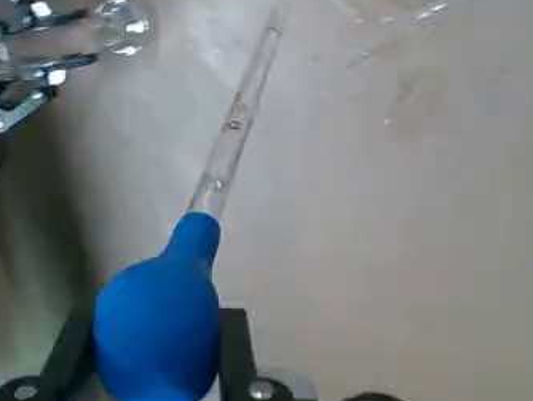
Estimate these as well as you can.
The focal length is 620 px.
<question>left/right + up/down from the gripper axis to the pipette at (163, 326)
[centimeters] Leave out the unit. Count right and up as positive.</question>
<answer>[0.2, 1.2]</answer>
<question>Camera-to-pipette at (163, 326) range? [centimeters] Leave out the unit.</question>
<answer>13.3</answer>
